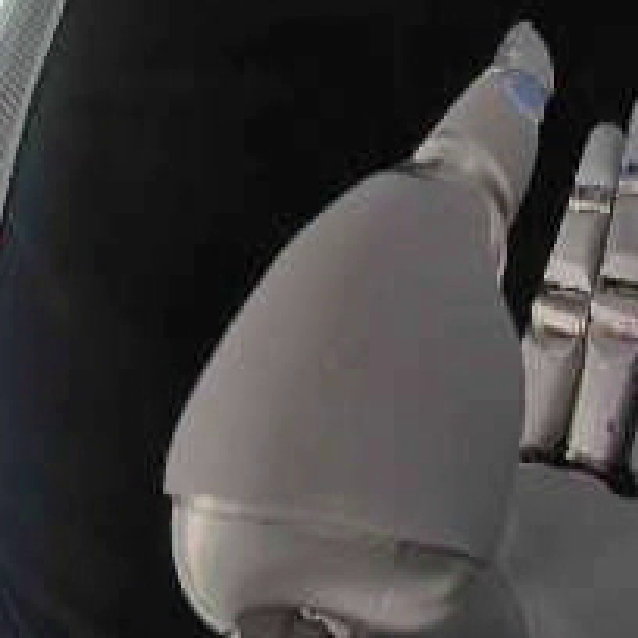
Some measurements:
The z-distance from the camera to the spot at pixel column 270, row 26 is 81.3 cm.
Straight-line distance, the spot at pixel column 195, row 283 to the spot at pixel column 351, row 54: 43.6 cm.
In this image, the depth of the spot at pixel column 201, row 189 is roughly 82.6 cm.
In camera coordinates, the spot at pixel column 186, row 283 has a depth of 81.3 cm.
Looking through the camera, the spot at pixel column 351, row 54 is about 70.7 cm away.
